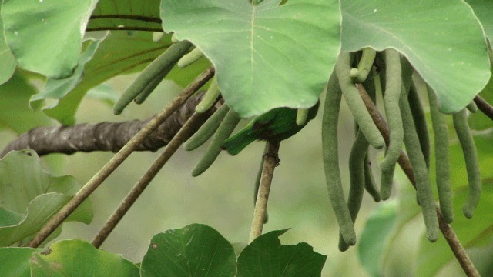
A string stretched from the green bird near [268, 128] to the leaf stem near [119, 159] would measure 0.188 metres.
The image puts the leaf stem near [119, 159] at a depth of 1.356 metres.
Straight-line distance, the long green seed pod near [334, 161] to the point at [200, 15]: 0.233 metres.
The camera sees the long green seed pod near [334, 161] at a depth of 1.252 metres.
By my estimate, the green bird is 1.386 metres from the camera.
